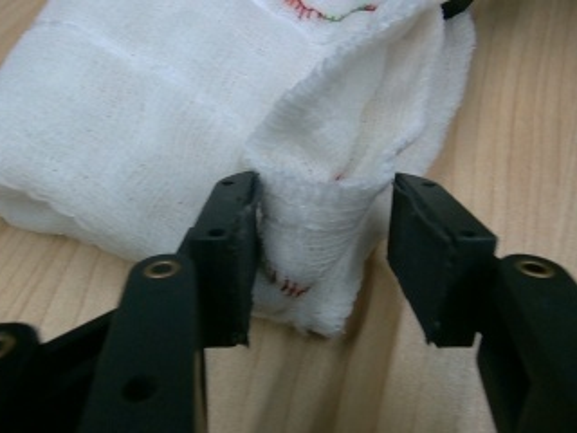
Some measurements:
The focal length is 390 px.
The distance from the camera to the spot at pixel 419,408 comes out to 3.7 in.
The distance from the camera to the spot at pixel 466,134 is 5.2 in.
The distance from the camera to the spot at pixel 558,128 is 5.2 in.
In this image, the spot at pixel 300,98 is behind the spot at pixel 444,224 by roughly 0.8 in.
